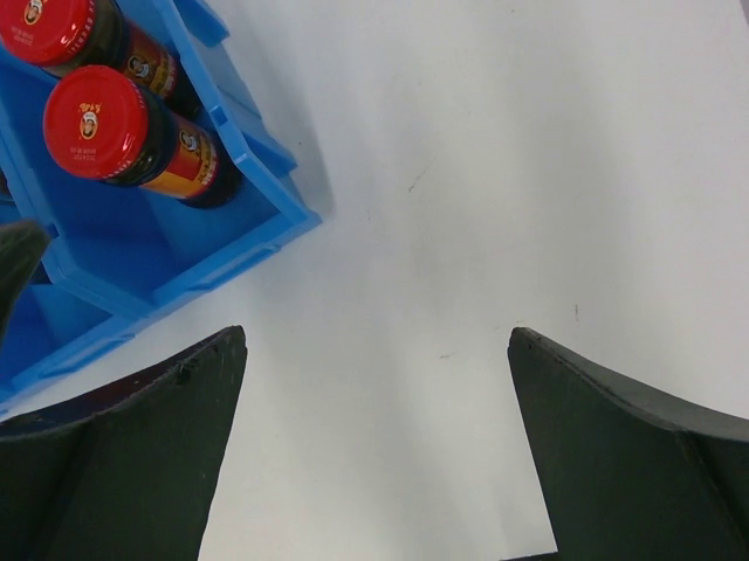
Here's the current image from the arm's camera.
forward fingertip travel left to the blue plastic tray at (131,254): 157 millimeters
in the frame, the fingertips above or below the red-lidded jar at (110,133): Below
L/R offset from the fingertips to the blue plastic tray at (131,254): Left by 190 millimeters
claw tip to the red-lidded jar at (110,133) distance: 214 millimeters
